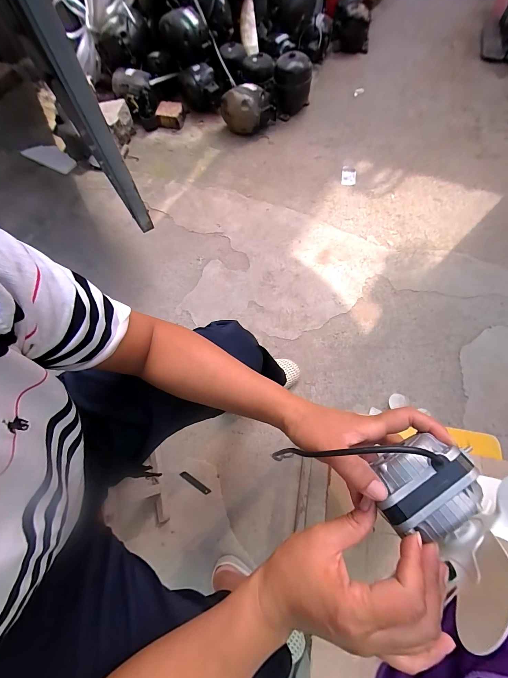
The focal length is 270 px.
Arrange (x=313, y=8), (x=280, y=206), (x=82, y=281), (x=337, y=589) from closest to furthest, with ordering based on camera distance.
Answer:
1. (x=337, y=589)
2. (x=82, y=281)
3. (x=280, y=206)
4. (x=313, y=8)

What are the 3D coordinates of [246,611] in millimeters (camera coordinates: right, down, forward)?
(-6, 226, 223)

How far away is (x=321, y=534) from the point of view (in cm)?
22.5

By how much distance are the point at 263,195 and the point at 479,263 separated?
2.857ft

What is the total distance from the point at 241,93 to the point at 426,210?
0.925 metres

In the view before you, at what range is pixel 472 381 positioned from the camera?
84.6 centimetres

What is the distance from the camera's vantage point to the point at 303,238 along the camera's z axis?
1095mm

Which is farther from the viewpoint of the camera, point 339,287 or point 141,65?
point 141,65

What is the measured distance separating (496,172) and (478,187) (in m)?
0.121

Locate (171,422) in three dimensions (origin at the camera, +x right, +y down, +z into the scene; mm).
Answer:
(-127, 130, 425)

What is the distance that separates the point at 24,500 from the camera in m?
0.223

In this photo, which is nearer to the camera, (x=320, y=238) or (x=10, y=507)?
(x=10, y=507)

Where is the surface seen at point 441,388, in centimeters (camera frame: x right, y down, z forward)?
(58.4, 15.5, 84.6)

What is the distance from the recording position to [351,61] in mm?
1481

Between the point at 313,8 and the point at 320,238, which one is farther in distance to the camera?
the point at 313,8

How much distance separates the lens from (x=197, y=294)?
3.281 feet

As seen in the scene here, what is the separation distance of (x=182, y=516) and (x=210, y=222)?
3.303 ft

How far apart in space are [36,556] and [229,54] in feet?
5.983

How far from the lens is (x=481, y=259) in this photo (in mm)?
1024

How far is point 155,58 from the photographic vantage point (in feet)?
4.069

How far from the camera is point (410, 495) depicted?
211mm

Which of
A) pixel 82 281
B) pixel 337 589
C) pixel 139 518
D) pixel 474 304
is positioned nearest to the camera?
pixel 337 589

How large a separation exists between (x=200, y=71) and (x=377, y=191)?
3.029 ft
